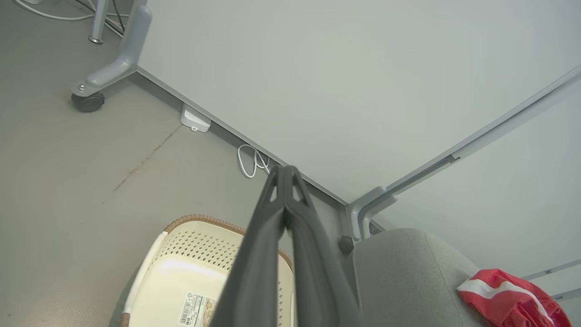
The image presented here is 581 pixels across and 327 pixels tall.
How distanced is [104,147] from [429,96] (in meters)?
0.860

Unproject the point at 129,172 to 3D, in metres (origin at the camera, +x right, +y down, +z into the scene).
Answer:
(-0.383, 0.038, 0.519)

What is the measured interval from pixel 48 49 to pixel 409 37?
0.950 meters

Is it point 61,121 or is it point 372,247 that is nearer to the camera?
point 61,121

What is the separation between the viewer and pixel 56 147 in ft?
1.467

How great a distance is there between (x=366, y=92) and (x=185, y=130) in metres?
0.569

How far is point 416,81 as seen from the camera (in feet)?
1.985

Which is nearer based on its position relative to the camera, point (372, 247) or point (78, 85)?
point (78, 85)

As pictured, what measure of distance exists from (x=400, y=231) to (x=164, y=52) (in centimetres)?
83.5

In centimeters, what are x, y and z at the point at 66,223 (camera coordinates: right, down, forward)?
(-41.3, 12.3, 38.8)

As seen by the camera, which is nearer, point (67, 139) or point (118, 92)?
point (67, 139)

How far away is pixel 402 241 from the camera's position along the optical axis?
59.8cm

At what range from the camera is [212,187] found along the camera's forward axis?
64.4 centimetres

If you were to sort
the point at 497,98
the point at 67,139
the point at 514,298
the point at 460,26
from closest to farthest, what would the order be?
the point at 514,298 < the point at 67,139 < the point at 460,26 < the point at 497,98

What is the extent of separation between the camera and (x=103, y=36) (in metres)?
0.722

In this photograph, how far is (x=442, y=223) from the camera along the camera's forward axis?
966 mm

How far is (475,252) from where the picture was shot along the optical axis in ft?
3.531

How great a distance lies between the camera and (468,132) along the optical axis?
692 millimetres

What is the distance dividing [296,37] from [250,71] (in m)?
0.155

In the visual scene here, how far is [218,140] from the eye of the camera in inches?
30.60

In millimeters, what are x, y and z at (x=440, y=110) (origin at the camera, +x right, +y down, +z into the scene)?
(446, -137, 652)

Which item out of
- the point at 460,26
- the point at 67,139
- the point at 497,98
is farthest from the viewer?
the point at 497,98

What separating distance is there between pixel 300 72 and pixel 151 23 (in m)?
0.408
